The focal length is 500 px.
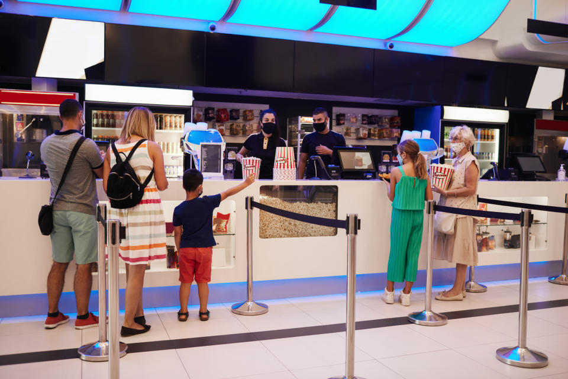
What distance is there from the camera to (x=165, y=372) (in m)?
2.85

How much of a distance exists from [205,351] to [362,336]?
3.68 ft

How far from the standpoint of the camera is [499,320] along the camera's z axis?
4020mm

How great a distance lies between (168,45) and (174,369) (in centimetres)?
491

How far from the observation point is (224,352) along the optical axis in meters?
3.21

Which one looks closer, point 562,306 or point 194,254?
point 194,254

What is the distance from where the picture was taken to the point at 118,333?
2.48 metres

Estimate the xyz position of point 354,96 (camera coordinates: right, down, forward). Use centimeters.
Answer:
(109, -145, 774)

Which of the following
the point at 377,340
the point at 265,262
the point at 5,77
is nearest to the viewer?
the point at 377,340

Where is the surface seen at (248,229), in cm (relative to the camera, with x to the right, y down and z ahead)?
(-30, 33, 411)

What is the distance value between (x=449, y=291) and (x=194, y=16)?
16.2 ft

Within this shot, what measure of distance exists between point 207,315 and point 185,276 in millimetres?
376

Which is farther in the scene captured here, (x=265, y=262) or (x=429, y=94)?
(x=429, y=94)

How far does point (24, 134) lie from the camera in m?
6.18

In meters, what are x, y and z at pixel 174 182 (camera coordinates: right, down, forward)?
(-0.91, -0.06, 4.13)

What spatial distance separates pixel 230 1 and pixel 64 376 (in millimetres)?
5346

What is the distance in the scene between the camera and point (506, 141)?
8844 millimetres

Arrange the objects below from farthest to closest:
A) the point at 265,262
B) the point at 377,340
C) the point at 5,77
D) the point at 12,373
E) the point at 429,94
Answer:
the point at 429,94
the point at 5,77
the point at 265,262
the point at 377,340
the point at 12,373

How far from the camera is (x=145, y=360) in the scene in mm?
3023

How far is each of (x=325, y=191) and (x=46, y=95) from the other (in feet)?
12.6

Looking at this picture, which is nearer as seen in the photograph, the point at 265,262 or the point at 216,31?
the point at 265,262

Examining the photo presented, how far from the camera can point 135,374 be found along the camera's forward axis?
2805mm

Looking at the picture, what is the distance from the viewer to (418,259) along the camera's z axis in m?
4.48
